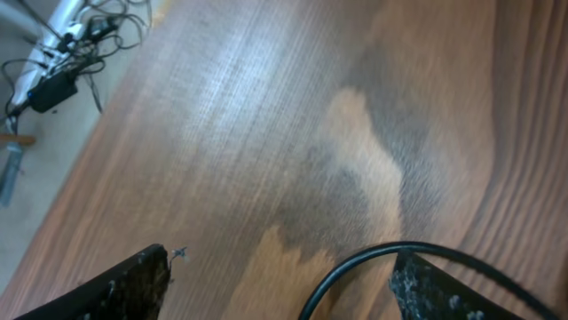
- Please compare pixel (500, 284) and pixel (436, 14) and say which is nearer to the camera.
= pixel (500, 284)
- Using depth, how far is pixel (214, 84) from pixel (185, 115) (m)? A rough figure will do.
= 0.03
- Say how far pixel (168, 68) is from pixel (500, 284). (Unit: m) A rough figure will do.
= 0.24
- Less than 0.079 m between the lens and pixel (185, 115)? Answer yes or no.
= no
- Distance of pixel (238, 150) from the lens (m)? A rough figure will do.
= 0.19
- Estimate the real-world distance between pixel (92, 241) and pixel (436, 14). (Unit: m) A rough figure will do.
= 0.27
